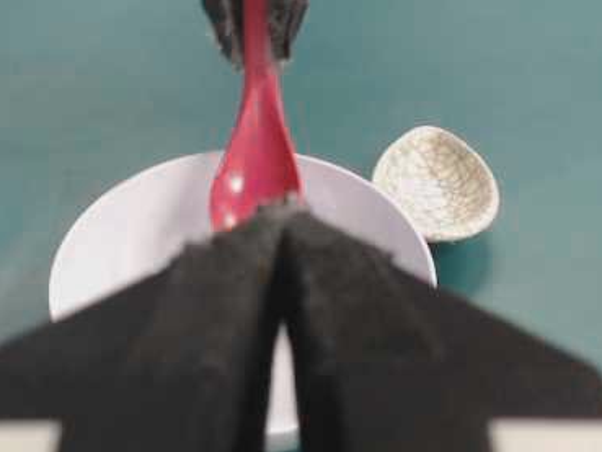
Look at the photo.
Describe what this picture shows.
A dark gripper reaches over a round white dish with a red spoon above it, next to a small cream-coloured bowl with a cracked pattern.
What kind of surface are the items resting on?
They are resting on a smooth, plain teal surface.
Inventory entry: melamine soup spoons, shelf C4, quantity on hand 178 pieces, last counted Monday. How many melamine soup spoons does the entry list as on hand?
178 pieces
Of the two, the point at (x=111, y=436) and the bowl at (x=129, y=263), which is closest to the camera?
The point at (x=111, y=436)
